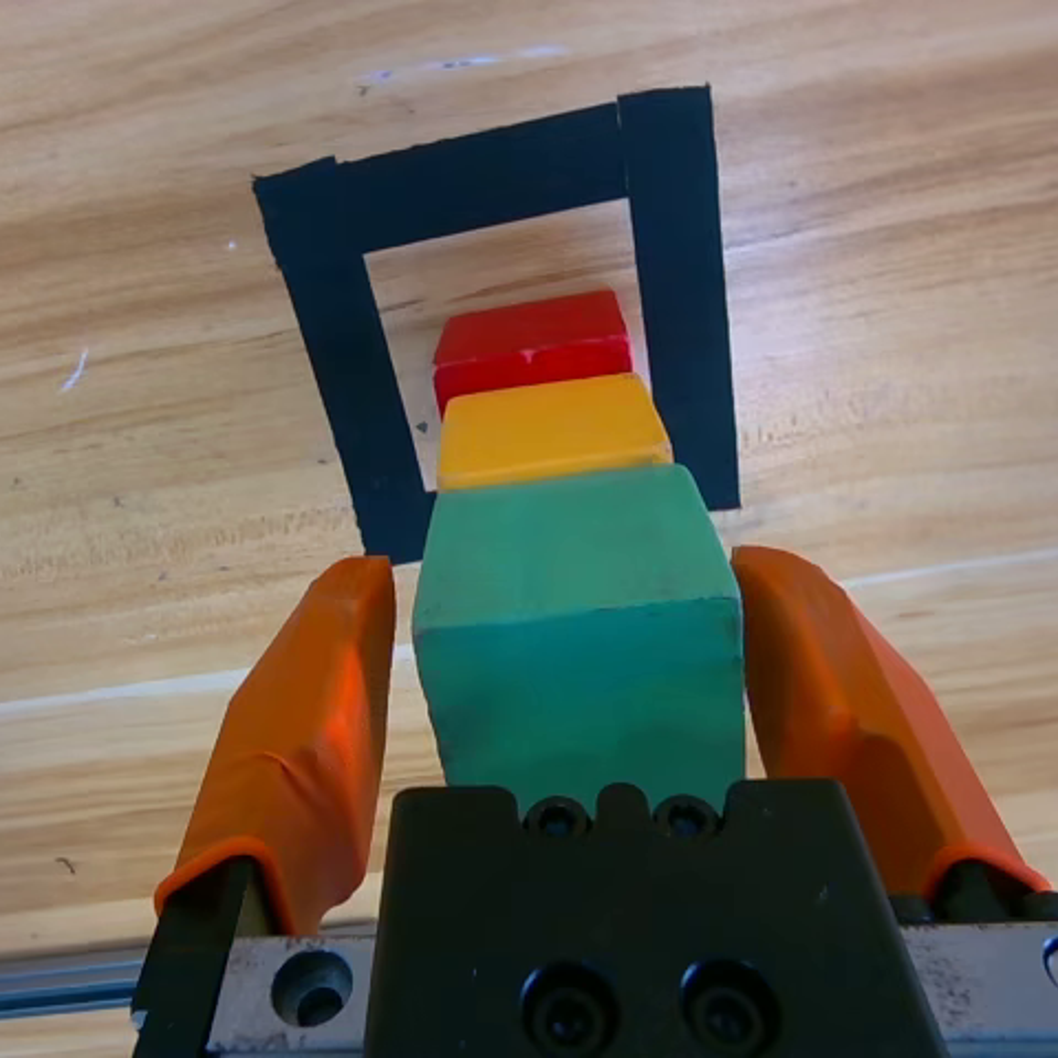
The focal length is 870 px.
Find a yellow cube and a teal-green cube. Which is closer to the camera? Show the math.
Yellow cube: pixel (587, 424), depth ≈ 15.0 cm
Teal-green cube: pixel (578, 611), depth ≈ 11.1 cm
Depths: 11.1 < 15.0
Answer: teal-green cube
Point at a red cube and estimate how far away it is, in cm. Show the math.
Position in the image: (558, 340)
Opposite edges: (436, 366), (625, 325)
Size in pixels = sqrt((625 - 436)^2 + (366 - 325)^2) = 193 px
Physical size ≈ 3.9 cm
Distance = focal length * physical size / size in pixels = 870 * 3.9 / 193 = 17.6 cm
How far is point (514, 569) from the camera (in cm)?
12.0
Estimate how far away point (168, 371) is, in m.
0.217
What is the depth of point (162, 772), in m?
0.281
